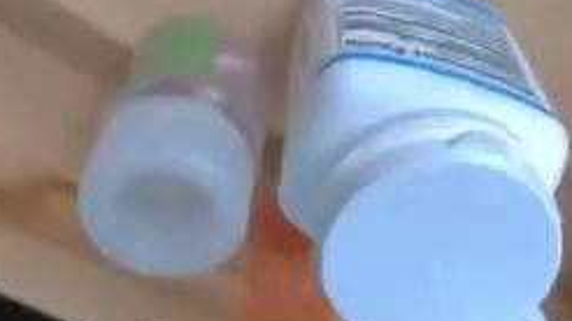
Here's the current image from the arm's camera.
If someone said the small white bottle near x=173, y=159 is to the right of the cap near x=442, y=233 in this photo, would they be right? No
Cropping away the upper part of the picture bit by bit, which of the small white bottle near x=173, y=159 or the cap near x=442, y=233 is the last to remain? The cap
A crop window is centered on the cap near x=442, y=233. To re-center it on the small white bottle near x=173, y=159, which way should it slide, right or left? Left
